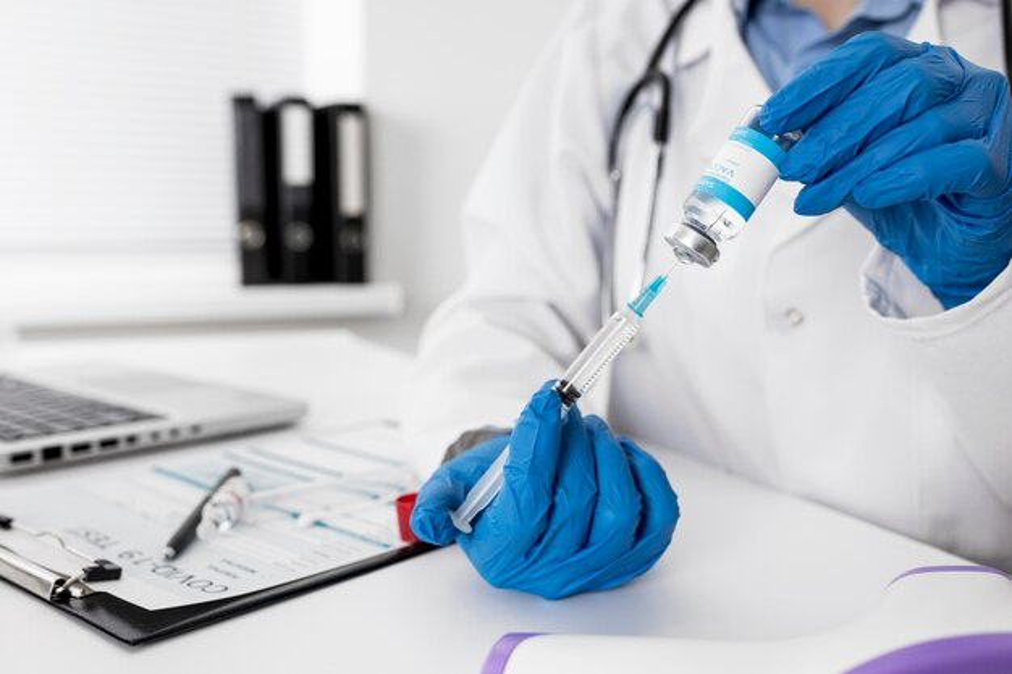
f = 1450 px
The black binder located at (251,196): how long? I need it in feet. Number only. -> 0.9
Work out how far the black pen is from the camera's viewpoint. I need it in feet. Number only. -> 2.9
